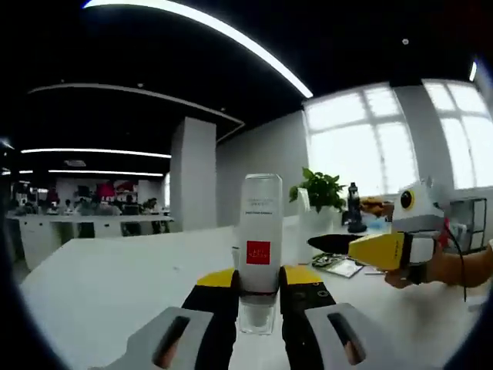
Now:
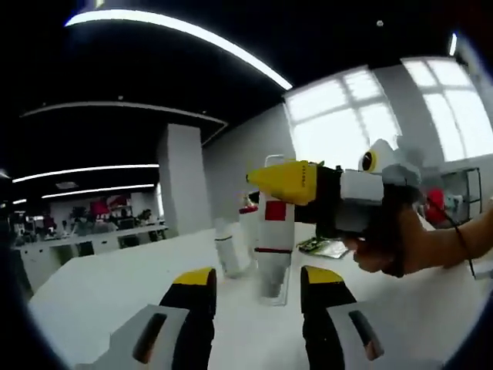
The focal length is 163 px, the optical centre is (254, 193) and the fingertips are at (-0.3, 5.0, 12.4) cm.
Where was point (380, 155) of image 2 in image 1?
[417, 195]
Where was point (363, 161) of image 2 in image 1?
[401, 198]
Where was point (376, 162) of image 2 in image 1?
[414, 201]
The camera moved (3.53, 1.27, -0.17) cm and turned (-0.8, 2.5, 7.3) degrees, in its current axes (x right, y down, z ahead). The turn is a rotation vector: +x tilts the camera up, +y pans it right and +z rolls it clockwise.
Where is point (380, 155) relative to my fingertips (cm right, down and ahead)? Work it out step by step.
Same point in image 1: (417, 195)
Lens distortion: too large to triangulate
Depth by eye ≈ 13.2 cm
Right of the camera ≈ 13.3 cm
Down from the camera ≈ -4.1 cm
Offset = (right, down, depth) - fingertips = (13.3, -4.1, 13.2) - (-0.3, 5.0, 12.4) = (13.6, -9.1, 0.8) cm
Between the fingers? no
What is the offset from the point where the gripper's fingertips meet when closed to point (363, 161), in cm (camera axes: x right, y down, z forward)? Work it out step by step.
Same point in image 1: (401, 198)
Lens distortion: too large to triangulate
Depth by eye ≈ 16.4 cm
Right of the camera ≈ 13.2 cm
Down from the camera ≈ -3.9 cm
Offset = (right, down, depth) - fingertips = (13.2, -3.9, 16.4) - (-0.3, 5.0, 12.4) = (13.5, -8.9, 4.0) cm
Between the fingers? no
